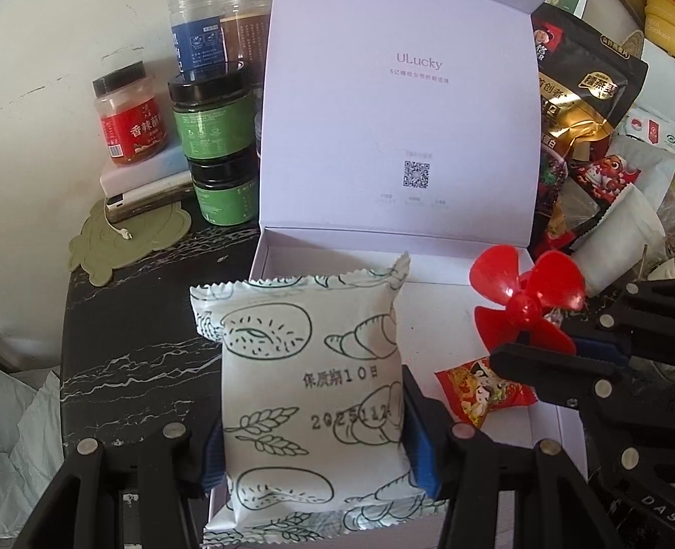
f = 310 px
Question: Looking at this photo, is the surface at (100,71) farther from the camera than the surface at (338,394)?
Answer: yes

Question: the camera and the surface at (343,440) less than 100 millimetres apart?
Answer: yes

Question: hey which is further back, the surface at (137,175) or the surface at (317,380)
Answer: the surface at (137,175)

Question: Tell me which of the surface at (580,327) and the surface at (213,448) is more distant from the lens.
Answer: the surface at (580,327)

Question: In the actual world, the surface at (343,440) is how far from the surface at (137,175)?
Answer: approx. 340 millimetres

